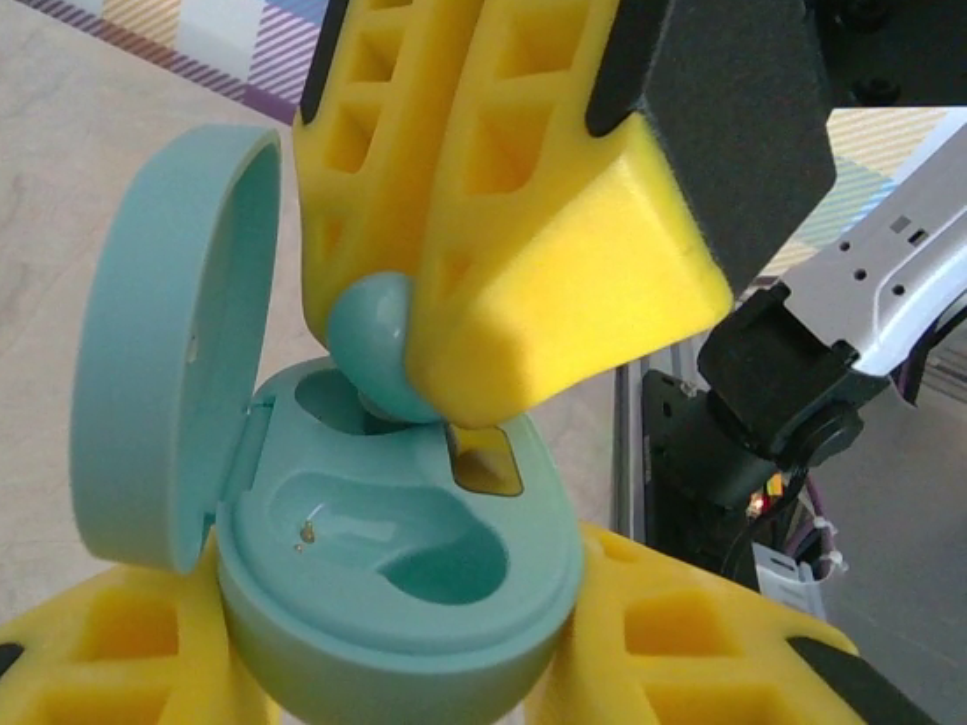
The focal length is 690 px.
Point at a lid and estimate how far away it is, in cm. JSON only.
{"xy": [172, 330], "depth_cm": 4.8}
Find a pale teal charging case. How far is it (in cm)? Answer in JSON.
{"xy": [392, 594], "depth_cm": 6.1}
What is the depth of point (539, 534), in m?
0.071
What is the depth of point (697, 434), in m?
0.438
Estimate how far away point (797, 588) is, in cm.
43.3
